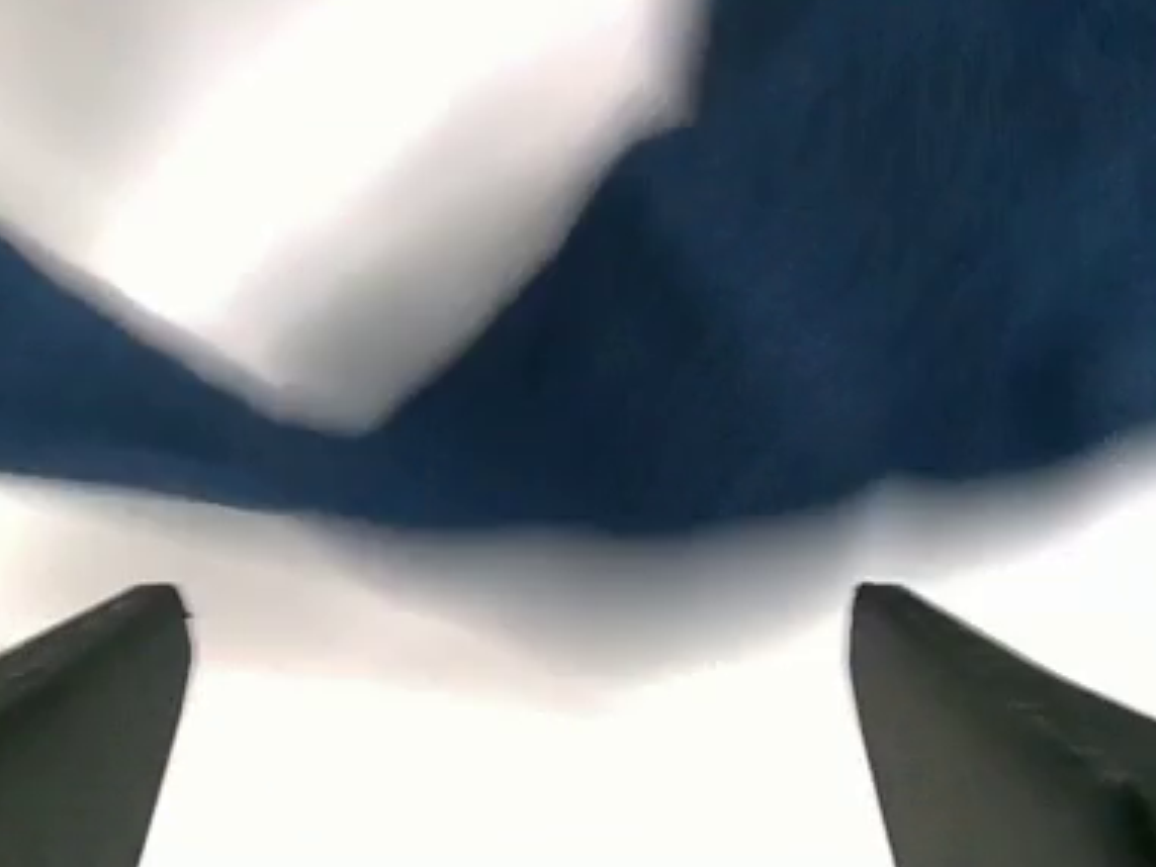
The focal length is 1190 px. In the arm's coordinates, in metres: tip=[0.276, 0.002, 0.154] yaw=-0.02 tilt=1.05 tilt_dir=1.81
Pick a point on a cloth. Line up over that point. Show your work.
Cloth: pixel (1108, 80)
Where the gripper would land: (777, 607)
Gap right in the picture: about 0.077 m
Gap up in the picture: about 0.111 m
Picture right, in the arm's axes = (cos(yaw), sin(yaw)) = (cos(-0.02), sin(-0.02)) = (1.000, -0.020)
Picture up, in the arm's axes = (-sin(yaw), cos(yaw)) = (0.020, 1.000)
Move = gap right * picture right + gap up * picture up = 0.077 * (1.000, -0.020) + 0.111 * (0.020, 1.000) = (0.079, 0.109) m
Target = tip + move = (0.276, 0.002) + (0.079, 0.109) = (0.355, 0.111) m
Length of the move = sqrt(0.079^2 + 0.109^2) = 0.135 m
Lined up already (within 0.02 m)? 0.135 >= 0.02, so no
